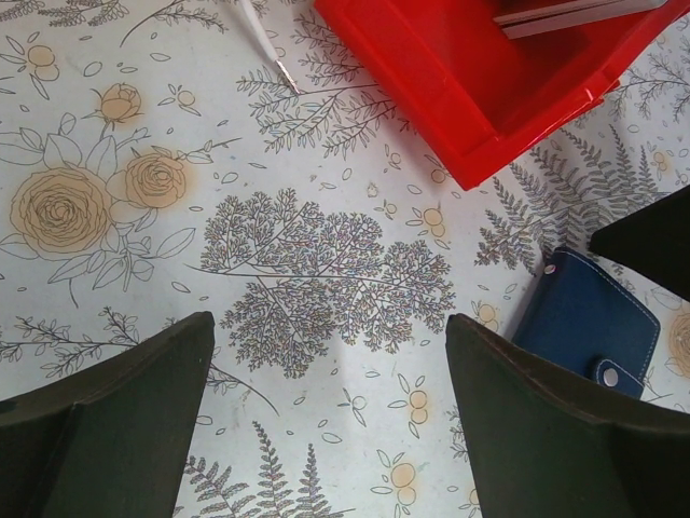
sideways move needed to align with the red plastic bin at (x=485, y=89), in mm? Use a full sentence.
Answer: Laterally, the red plastic bin at (x=485, y=89) lies away from the gripper tips by 90 millimetres right.
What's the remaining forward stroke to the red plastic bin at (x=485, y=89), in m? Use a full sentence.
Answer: Depth-wise, along the approach, the red plastic bin at (x=485, y=89) lies in front of the fingers by 0.174 metres.
